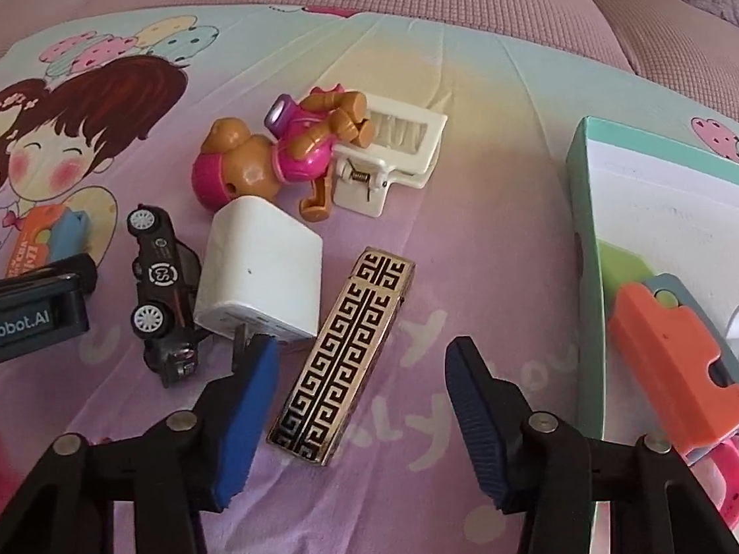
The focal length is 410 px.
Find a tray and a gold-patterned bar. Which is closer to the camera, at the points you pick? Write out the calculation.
Tray: at (707, 220), depth ≈ 16.3 cm
Gold-patterned bar: at (308, 428), depth ≈ 11.6 cm
Compare the depths: 11.6 < 16.3
Answer: gold-patterned bar
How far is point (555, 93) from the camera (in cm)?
22.7
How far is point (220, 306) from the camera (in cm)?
11.8
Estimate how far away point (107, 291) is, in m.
0.156
